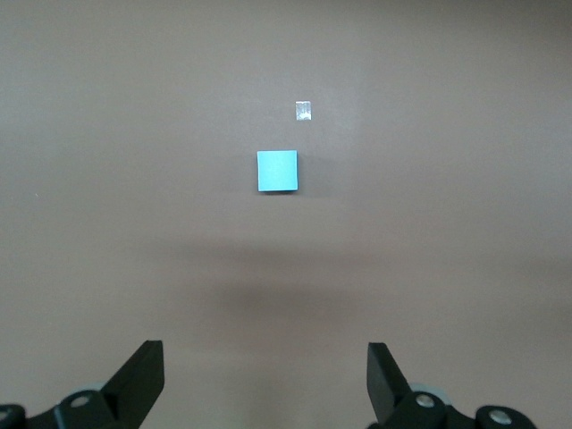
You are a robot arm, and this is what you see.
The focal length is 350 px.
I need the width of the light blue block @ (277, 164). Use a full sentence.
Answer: To fit around the light blue block @ (277, 164), the fingers should spread 2.4 in.
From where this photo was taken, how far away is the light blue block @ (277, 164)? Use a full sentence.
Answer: In camera coordinates, the light blue block @ (277, 164) has a depth of 22.0 in.
